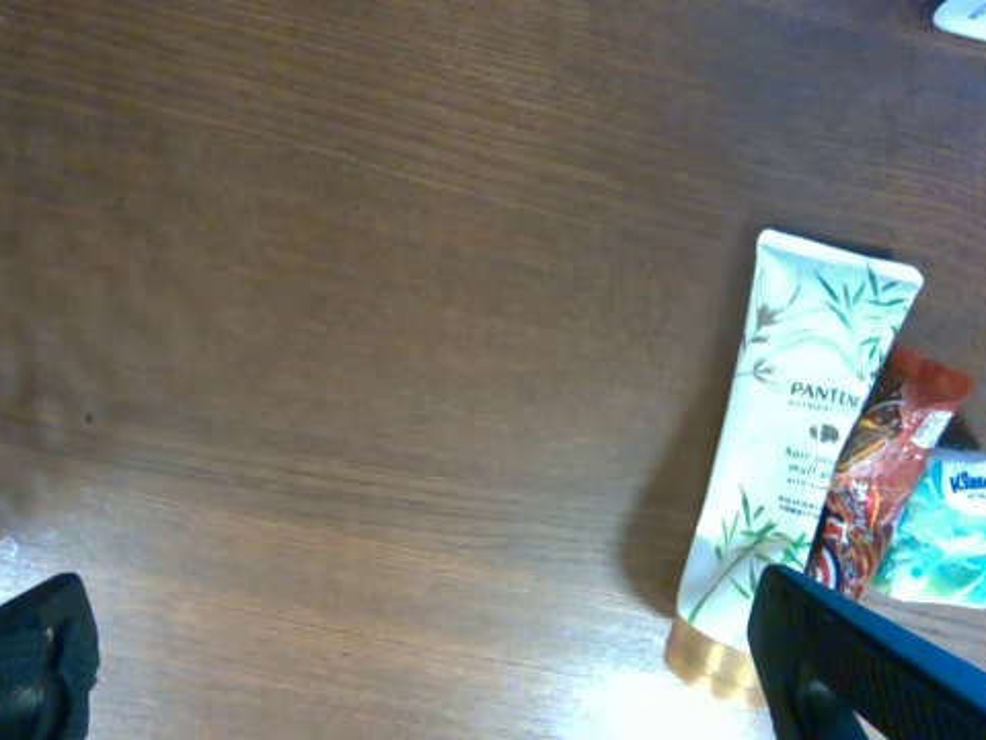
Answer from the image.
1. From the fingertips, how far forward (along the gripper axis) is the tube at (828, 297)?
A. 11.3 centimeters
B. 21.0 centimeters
B
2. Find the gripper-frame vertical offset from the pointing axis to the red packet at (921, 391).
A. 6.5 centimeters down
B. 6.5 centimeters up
A
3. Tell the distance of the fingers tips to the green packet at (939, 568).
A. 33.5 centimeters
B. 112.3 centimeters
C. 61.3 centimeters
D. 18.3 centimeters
A
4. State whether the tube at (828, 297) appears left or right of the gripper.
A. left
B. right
B
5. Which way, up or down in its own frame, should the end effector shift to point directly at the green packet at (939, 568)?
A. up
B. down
B
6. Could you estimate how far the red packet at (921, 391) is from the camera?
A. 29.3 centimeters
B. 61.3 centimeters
A
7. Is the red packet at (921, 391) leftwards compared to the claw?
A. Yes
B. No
B
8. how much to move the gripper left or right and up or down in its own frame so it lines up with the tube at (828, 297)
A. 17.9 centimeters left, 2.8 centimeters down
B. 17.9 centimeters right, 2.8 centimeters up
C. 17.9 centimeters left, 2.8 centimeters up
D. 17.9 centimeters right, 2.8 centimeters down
D
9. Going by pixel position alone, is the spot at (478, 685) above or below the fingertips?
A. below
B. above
A
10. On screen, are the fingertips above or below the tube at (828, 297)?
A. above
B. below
B
